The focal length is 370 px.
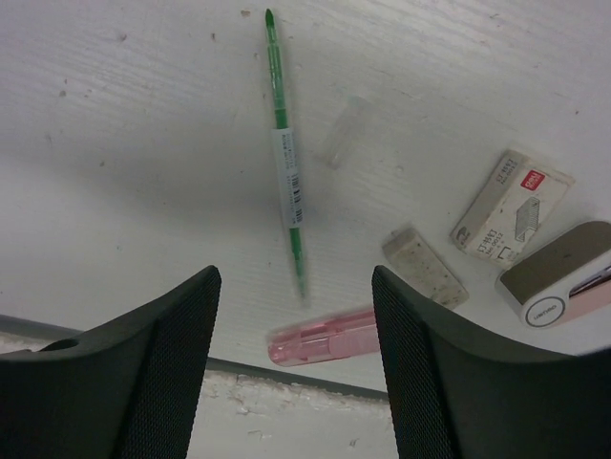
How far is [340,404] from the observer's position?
24.6 centimetres

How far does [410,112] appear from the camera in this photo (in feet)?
0.55

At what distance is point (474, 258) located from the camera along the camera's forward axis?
20.5 centimetres

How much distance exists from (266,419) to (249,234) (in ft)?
0.45

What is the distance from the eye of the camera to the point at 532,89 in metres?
0.17

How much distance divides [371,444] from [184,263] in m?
0.19

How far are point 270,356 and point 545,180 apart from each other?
0.17 meters

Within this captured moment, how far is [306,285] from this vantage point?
20.8cm

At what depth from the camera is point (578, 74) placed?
0.537ft

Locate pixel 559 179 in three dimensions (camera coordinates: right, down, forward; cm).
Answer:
(11.4, -2.4, 16.9)

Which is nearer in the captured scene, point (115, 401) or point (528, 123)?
point (115, 401)

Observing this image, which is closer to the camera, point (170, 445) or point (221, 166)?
point (170, 445)

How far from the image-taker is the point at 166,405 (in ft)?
0.31

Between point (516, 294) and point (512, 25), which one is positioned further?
point (516, 294)

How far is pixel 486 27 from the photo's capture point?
15.3 centimetres

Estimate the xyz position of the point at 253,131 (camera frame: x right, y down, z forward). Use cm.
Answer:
(-2.6, -4.5, 16.8)

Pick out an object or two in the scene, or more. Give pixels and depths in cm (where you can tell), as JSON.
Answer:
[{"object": "clear cap", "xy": [344, 134]}, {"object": "grey speckled eraser", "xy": [425, 267], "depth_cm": 19.6}, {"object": "pink marker", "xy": [325, 347], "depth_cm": 21.8}, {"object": "thin green pen", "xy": [287, 172], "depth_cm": 17.7}, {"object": "pink-and-white stapler", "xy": [563, 273], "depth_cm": 18.6}]

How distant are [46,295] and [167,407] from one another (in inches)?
6.07
